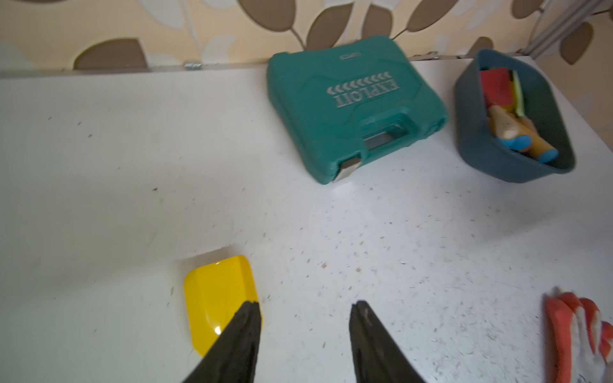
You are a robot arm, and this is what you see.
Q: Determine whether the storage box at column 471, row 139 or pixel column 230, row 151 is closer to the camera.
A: Pixel column 230, row 151 is closer to the camera.
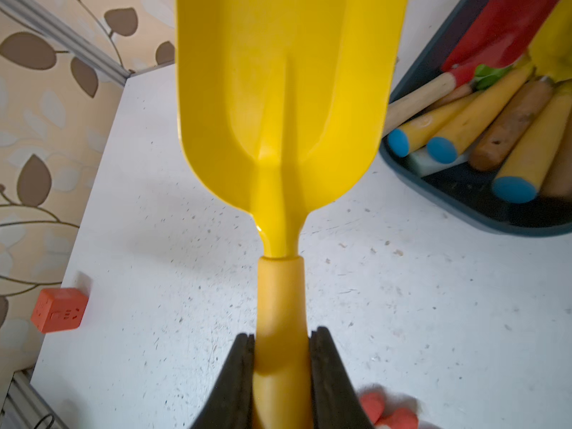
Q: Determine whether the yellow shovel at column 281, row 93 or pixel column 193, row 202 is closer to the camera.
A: The yellow shovel at column 281, row 93 is closer to the camera.
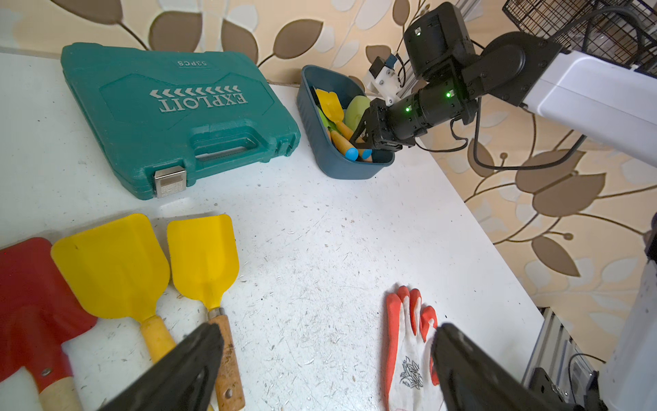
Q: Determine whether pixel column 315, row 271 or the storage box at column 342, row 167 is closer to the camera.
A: Pixel column 315, row 271 is closer to the camera.
